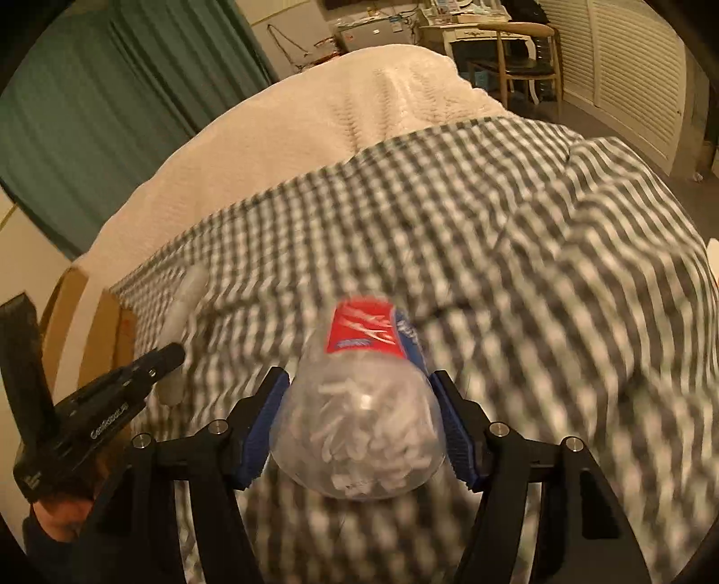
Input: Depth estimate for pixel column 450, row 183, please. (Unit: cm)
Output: 22.5
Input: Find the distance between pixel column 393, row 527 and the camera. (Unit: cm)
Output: 11.2
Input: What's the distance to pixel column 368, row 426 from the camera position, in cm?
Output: 8.2
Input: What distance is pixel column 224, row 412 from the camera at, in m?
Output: 0.190
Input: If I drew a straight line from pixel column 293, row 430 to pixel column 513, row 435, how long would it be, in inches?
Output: 3.0
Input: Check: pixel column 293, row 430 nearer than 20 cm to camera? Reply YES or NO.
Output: YES
